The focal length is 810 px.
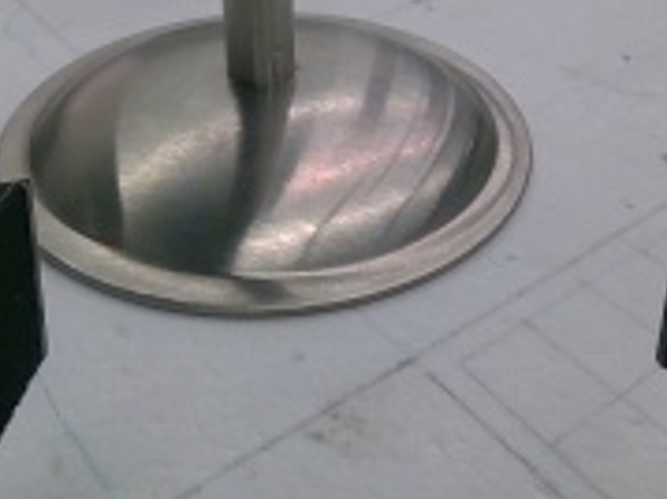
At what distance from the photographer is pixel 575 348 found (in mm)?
174

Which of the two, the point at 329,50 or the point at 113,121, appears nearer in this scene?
the point at 113,121

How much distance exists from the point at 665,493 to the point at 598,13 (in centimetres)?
19.9

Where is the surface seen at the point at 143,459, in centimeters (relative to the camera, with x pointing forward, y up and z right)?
(14.9, -3.9, -3.5)

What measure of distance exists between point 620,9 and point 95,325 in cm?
22.7

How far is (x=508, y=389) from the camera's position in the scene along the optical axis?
0.541ft

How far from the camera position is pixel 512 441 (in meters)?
0.156

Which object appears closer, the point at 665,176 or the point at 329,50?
the point at 665,176

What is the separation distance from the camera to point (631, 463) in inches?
6.04

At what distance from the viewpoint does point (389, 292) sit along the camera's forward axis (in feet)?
0.605

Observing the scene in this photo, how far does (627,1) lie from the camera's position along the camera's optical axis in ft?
0.996

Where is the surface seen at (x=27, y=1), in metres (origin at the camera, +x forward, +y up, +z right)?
(0.297, 0.095, -0.118)

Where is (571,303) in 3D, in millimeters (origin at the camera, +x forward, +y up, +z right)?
(183, -11, 52)

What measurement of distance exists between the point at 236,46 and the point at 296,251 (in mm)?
75

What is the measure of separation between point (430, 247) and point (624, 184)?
6.1 cm

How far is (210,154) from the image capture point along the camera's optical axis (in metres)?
0.212

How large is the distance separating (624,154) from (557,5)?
3.87 inches

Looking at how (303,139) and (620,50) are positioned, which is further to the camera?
(620,50)

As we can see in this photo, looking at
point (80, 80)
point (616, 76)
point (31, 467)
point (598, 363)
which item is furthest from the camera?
point (616, 76)

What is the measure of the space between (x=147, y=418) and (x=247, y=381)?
0.021 m

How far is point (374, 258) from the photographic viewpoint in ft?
0.617

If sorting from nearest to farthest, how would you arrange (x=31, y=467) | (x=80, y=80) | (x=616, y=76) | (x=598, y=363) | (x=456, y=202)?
(x=31, y=467)
(x=598, y=363)
(x=456, y=202)
(x=80, y=80)
(x=616, y=76)

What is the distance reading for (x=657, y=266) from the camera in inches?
7.62
